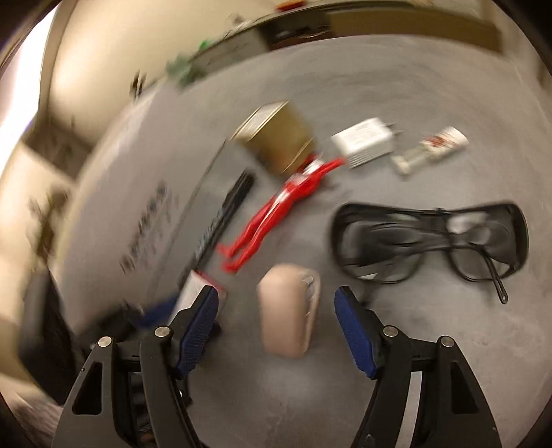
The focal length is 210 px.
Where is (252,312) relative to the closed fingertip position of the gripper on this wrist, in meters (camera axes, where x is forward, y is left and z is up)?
(0.018, 0.018, -0.021)

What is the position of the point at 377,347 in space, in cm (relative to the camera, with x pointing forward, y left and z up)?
(6.3, -3.8, -4.2)

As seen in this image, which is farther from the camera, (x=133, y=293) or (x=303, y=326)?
(x=133, y=293)

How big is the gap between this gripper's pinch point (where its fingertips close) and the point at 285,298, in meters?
0.03

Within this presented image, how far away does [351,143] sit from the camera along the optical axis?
0.14 metres

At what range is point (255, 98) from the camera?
0.889ft

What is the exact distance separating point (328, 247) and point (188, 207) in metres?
0.16

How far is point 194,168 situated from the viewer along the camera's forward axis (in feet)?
0.79

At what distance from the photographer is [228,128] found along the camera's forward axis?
0.26 meters

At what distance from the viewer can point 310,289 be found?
0.333 ft

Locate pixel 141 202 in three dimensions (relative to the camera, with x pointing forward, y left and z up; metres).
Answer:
(0.189, 0.141, 0.033)

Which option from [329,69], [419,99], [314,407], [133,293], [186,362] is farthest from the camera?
[329,69]

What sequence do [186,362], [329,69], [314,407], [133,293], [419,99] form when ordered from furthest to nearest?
[329,69] → [133,293] → [419,99] → [314,407] → [186,362]

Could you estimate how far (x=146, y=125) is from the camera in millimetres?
168

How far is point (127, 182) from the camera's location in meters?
0.17

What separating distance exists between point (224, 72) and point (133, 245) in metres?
0.47

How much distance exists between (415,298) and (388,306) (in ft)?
0.06

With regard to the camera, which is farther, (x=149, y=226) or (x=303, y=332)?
(x=149, y=226)

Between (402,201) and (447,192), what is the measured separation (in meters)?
0.04

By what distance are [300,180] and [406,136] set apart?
10.8 cm

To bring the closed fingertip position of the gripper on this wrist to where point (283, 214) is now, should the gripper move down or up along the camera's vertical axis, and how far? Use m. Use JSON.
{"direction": "up", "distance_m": 0.051}

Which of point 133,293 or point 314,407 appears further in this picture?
point 133,293

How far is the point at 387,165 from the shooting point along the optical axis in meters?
0.15

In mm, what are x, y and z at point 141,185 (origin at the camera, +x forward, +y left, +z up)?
(184, 139, 50)

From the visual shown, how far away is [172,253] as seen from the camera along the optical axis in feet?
0.68

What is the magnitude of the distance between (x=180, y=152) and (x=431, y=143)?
25.4 centimetres

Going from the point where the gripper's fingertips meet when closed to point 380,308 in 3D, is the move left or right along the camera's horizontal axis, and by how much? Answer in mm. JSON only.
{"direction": "right", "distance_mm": 63}
